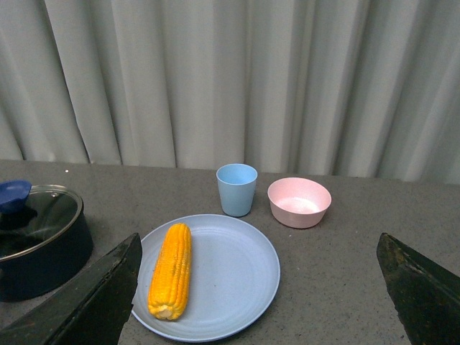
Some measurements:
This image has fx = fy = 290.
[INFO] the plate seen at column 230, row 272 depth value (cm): 44
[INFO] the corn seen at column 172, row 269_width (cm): 5
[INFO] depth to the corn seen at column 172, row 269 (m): 0.38
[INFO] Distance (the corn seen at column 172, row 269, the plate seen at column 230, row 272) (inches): 4
